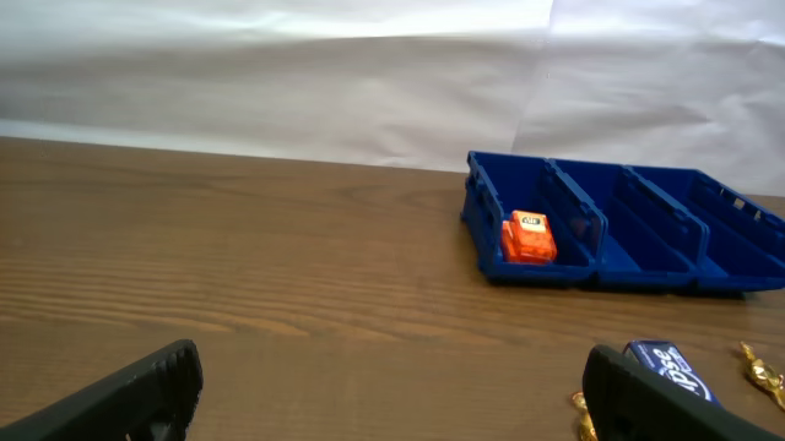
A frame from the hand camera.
Input: In which direction and by how much should the end effector translate sideways to align with the orange candy?
Output: Right 4.9 inches
Input: Is the tray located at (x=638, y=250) positioned less than 28 inches from the arm's fingertips?
Output: Yes
